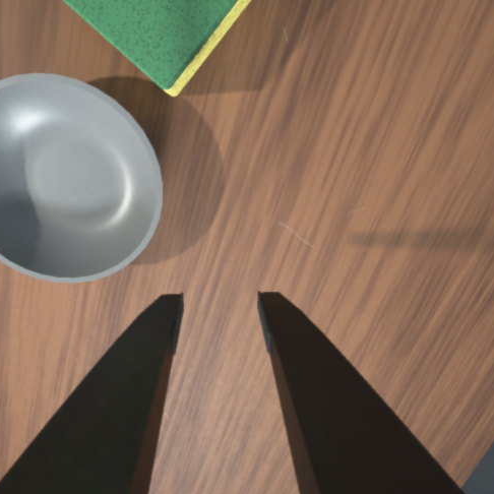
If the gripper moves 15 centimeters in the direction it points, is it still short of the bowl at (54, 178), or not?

no

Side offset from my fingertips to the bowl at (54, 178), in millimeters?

left: 87 millimeters

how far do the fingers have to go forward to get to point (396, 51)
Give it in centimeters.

7 centimeters

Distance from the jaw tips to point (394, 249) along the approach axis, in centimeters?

7 centimeters

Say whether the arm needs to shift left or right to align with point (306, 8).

right

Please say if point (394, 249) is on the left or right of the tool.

right

